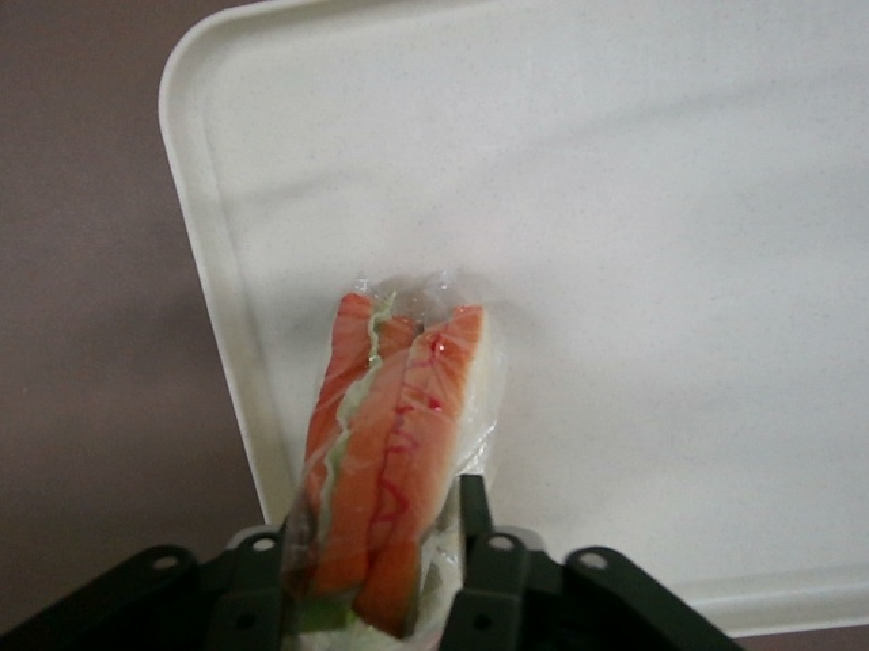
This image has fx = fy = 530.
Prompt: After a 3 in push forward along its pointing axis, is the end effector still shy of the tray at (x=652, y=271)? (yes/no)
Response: No.

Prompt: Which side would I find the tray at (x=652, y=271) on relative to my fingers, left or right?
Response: Hmm, right.

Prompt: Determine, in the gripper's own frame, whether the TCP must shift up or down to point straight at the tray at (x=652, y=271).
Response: Go up.

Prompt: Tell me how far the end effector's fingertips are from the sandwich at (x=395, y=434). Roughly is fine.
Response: That's about 0.03 m.

